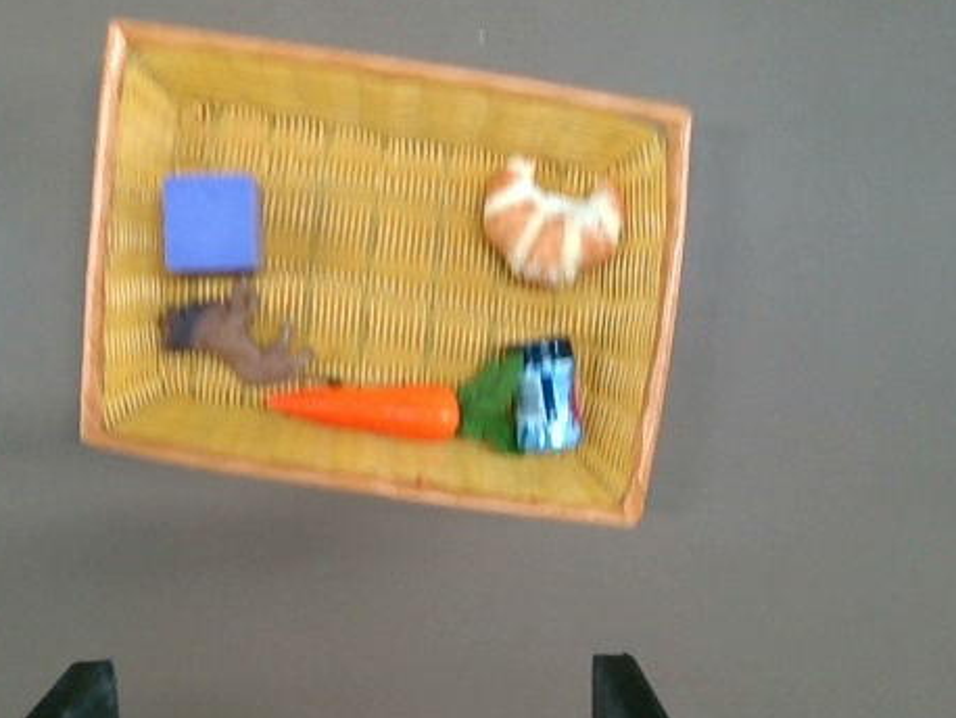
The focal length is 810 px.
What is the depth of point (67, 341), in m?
0.61
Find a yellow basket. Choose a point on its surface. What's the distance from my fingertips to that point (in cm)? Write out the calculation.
Where the fingertips would meet: at (358, 669), depth ≈ 16.4 cm
Yellow basket: at (372, 153), depth ≈ 59.8 cm
Ahead = object depth - fingertip depth = 59.8 - 16.4 = 43.4 cm
Right of the fingertips ≈ -1.8 cm
Down from the fingertips ≈ -22.4 cm
Distance = √(ahead² + right² + down²) = √(43.4² + (-1.8)² + (-22.4)²) = 48.9 cm
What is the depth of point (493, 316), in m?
0.61
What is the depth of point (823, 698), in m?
0.63
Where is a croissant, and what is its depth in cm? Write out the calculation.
Location: (554, 236)
Opposite edges: (485, 207), (615, 246)
Span in pixels = √((615 - 485)² + (246 - 207)²) = 136 px
Actual span ≈ 9.5 cm
Distance from the camera = focal length · actual span / span in pixels = 810 · 9.5 / 136 = 56.6 cm
